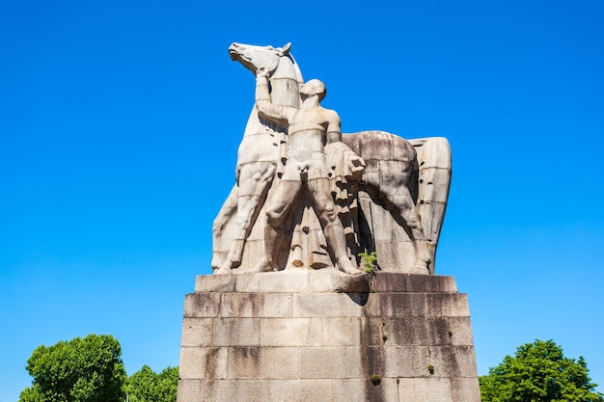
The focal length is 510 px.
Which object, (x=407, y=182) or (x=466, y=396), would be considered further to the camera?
(x=407, y=182)

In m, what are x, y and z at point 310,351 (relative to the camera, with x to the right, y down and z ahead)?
(0.17, 3.07, 10.42)

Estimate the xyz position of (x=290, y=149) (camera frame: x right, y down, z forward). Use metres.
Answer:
(-0.26, -1.21, 12.06)

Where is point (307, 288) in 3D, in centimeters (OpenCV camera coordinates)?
(11, 189, 1101)

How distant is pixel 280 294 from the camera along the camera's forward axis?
10.9 meters

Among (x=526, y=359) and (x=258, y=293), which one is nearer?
(x=258, y=293)

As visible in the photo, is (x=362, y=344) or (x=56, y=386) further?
(x=56, y=386)

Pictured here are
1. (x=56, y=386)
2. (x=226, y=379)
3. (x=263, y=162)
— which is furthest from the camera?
(x=56, y=386)

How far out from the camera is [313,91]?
1263 cm

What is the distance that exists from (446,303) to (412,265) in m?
1.40

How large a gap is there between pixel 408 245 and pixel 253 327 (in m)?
4.33

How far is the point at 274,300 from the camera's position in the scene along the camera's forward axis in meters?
10.9

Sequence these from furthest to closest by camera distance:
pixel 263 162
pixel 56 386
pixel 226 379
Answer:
pixel 56 386 → pixel 263 162 → pixel 226 379

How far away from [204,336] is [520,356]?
34240mm

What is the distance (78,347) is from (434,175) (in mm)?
31627

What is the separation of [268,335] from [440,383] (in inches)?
143

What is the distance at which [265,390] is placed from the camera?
10.1 m

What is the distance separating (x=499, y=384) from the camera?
37.3 m

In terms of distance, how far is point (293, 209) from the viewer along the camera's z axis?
11.8 meters

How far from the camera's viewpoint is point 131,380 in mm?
46594

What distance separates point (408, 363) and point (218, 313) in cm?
411

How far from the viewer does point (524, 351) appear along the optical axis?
127 feet

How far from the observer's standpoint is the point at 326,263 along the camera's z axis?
1129 cm
